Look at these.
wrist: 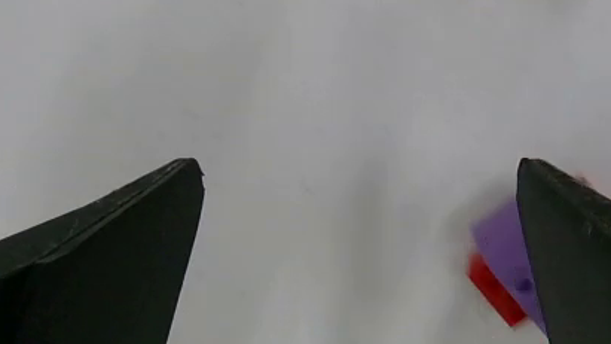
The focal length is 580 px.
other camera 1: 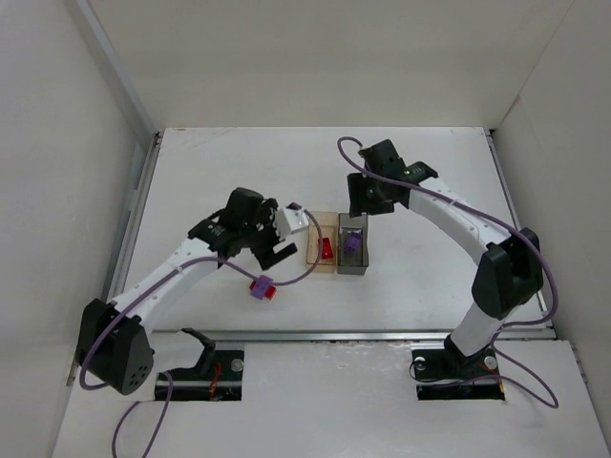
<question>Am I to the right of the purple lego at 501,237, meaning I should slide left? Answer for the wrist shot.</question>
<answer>no</answer>
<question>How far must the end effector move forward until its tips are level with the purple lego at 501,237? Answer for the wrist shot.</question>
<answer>around 3.0 centimetres</answer>
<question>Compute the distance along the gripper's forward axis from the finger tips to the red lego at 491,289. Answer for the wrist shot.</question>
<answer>around 1.9 centimetres</answer>
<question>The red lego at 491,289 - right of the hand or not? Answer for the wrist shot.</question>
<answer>yes</answer>
